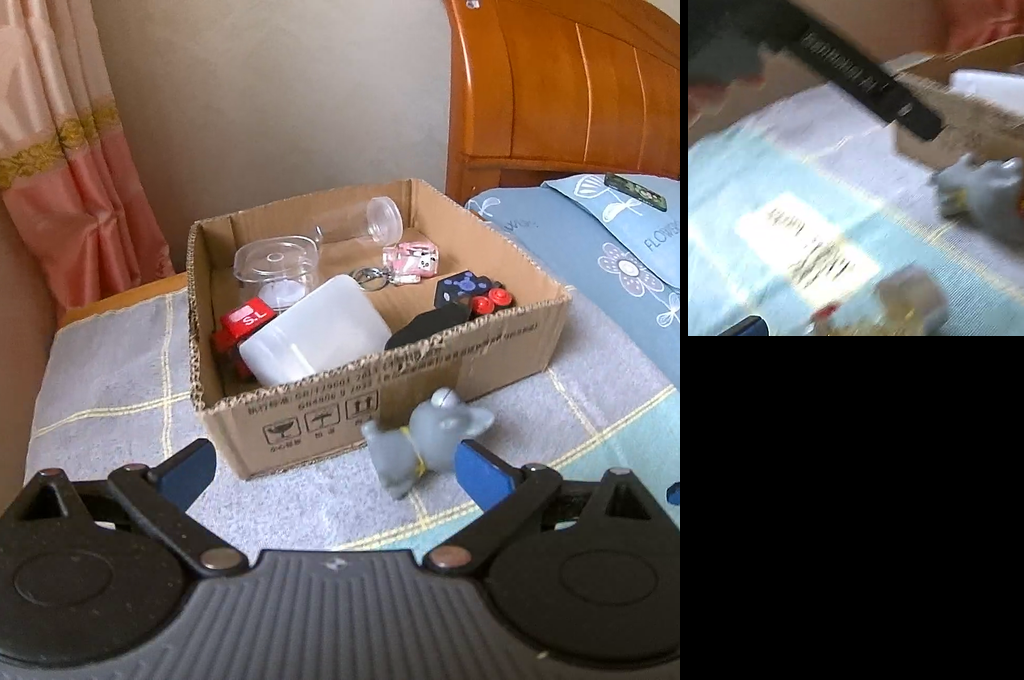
Question: whats closer to the camera the white label @ x=810, y=247 or point x=773, y=31
Answer: point x=773, y=31

Question: whats closer to the camera point x=926, y=19 or point x=798, y=133
Answer: point x=798, y=133

Question: whats closer to the camera point x=786, y=264 or point x=741, y=184
Answer: point x=786, y=264

Question: whats closer to the camera point x=895, y=189 or point x=988, y=233
Answer: point x=988, y=233

Question: Say how far point x=741, y=184 is from the white label @ x=810, y=247.
Answer: about 11.4 centimeters

Question: Distance from point x=773, y=31 to point x=926, y=19?
Answer: about 79.1 centimeters

